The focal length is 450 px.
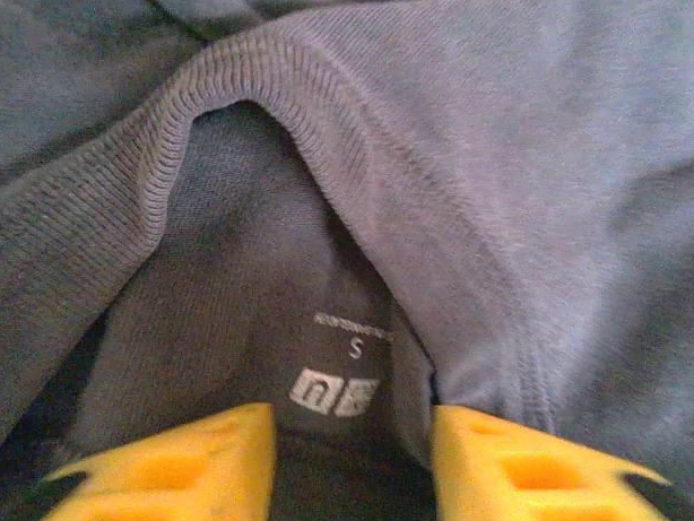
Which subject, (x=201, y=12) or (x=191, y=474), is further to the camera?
(x=201, y=12)

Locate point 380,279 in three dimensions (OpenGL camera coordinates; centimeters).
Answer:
(0.8, -0.5, -10.5)

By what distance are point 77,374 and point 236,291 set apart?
0.04 meters

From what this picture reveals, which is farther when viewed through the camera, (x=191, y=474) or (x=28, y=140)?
(x=28, y=140)

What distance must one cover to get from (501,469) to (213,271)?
0.07 meters

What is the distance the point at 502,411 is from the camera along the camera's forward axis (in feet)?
0.31

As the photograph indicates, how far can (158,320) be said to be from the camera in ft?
0.29

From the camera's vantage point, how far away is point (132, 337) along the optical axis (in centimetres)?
8.8

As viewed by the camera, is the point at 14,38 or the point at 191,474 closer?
the point at 191,474

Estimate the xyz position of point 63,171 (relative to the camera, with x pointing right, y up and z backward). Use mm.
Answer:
(-52, 16, -81)

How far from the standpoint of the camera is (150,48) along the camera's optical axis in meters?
0.10

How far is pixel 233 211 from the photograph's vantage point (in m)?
0.10

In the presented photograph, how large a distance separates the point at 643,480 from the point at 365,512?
0.06 m

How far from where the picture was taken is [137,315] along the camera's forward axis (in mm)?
89

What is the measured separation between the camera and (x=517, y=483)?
0.236ft

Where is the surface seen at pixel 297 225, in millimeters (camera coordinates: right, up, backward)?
(-11, 8, -102)

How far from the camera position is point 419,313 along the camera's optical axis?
0.10 m

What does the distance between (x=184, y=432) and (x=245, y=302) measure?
2.9 cm

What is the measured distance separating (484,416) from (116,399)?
0.07 meters

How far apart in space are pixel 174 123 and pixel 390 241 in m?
0.05

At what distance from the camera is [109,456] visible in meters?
0.07
